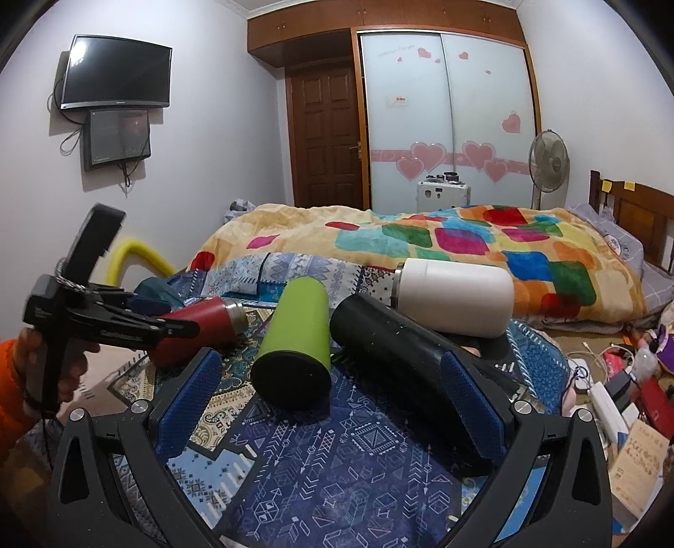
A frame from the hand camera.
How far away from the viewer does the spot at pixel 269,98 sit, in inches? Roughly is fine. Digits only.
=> 89
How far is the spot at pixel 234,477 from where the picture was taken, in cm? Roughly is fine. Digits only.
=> 14
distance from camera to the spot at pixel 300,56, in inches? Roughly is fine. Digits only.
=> 78
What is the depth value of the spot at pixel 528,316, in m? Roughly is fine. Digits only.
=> 0.49
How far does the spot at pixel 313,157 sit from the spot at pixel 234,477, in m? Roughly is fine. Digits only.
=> 2.93
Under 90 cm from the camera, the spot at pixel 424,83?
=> no
